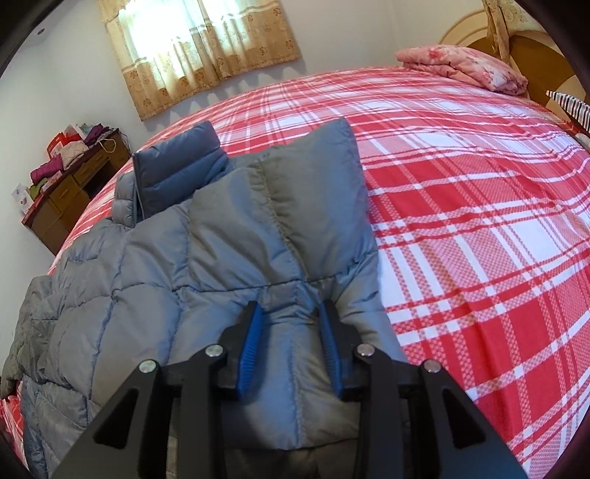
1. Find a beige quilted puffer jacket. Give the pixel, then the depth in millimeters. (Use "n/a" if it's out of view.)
n/a
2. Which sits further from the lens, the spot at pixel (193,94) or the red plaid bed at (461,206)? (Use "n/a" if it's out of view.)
spot at pixel (193,94)
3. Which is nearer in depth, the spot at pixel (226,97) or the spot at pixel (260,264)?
spot at pixel (260,264)
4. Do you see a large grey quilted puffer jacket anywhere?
yep
